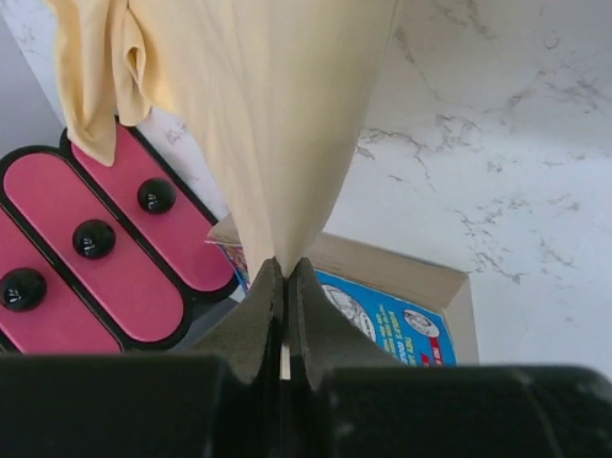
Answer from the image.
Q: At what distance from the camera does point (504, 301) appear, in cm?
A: 25.6 centimeters
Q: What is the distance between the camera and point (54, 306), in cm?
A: 33.8 centimeters
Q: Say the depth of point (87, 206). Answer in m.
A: 0.371 meters
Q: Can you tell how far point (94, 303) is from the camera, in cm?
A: 35.0 centimeters
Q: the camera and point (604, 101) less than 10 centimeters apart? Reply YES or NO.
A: NO
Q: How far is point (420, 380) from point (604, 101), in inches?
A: 6.8 inches
